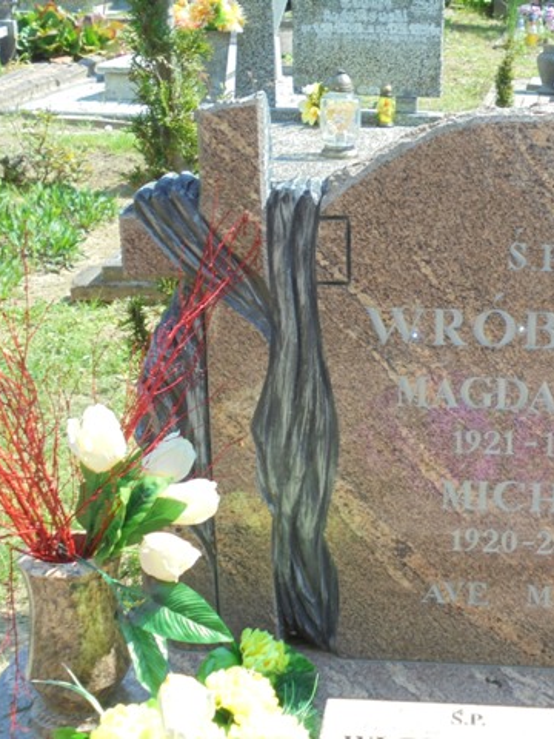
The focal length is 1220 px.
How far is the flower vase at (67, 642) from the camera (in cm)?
166.7
